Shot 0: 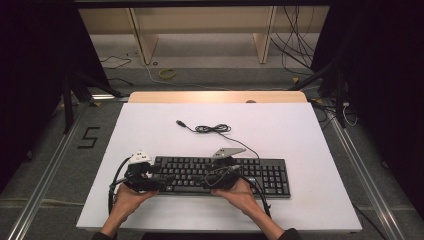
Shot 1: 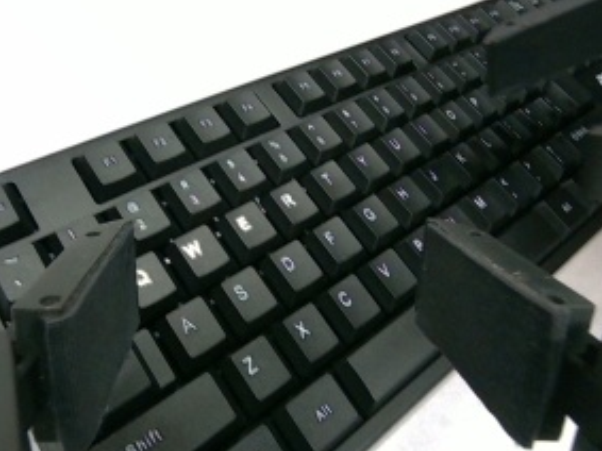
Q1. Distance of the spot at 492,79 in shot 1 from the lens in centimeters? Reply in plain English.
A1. I'd estimate 17.6 centimeters.

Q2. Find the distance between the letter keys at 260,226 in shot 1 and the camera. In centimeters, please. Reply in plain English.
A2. I'd estimate 15.0 centimeters.

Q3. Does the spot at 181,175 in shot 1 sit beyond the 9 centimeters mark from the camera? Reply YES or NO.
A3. YES

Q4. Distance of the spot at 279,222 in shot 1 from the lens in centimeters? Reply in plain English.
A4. 15.7 centimeters, roughly.

